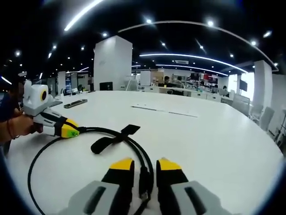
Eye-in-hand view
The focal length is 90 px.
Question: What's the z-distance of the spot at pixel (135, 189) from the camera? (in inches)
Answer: Around 3.4in.

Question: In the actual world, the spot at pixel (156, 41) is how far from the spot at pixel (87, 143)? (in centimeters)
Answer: About 420.6cm, straight-line.

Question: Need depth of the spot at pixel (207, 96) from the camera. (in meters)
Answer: The spot at pixel (207, 96) sits about 1.783m away.

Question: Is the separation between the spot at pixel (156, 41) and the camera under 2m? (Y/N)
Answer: N.

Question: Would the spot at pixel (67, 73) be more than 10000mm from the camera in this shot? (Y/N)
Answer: N.

